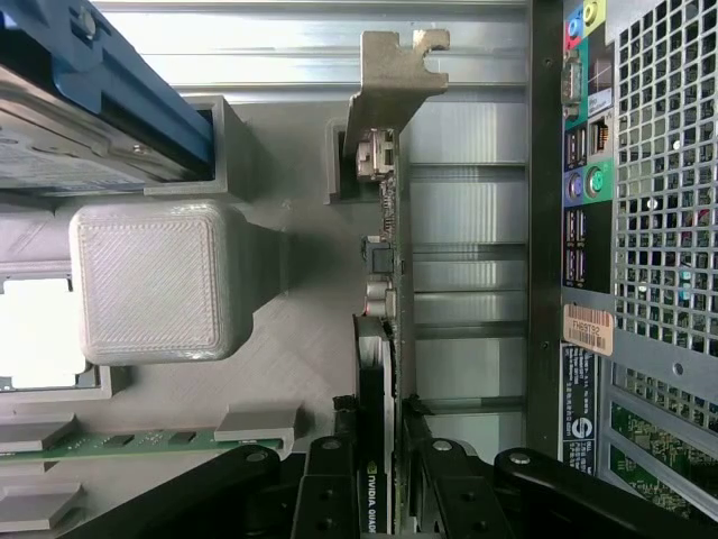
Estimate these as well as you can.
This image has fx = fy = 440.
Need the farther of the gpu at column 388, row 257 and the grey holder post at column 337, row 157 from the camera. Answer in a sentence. The grey holder post sits farther back.
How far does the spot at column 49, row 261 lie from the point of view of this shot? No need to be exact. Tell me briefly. Close to 204 mm.
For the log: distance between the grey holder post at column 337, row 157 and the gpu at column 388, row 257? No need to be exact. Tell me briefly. Roughly 55 mm in a straight line.
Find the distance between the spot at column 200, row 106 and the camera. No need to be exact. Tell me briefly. Somewhere near 171 mm.
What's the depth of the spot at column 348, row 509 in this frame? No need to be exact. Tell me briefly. About 78 mm.
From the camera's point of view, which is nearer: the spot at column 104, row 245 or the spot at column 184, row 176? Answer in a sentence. The spot at column 104, row 245 is the nearer one.
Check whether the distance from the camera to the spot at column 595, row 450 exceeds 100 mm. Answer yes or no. Yes.
